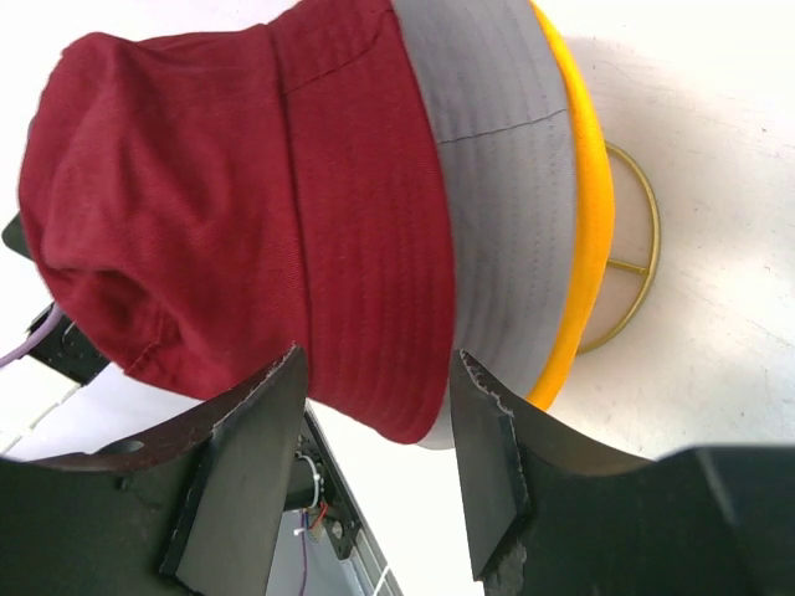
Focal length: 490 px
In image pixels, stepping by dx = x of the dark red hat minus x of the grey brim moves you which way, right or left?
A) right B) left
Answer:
B)
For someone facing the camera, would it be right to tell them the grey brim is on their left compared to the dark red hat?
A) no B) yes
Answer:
B)
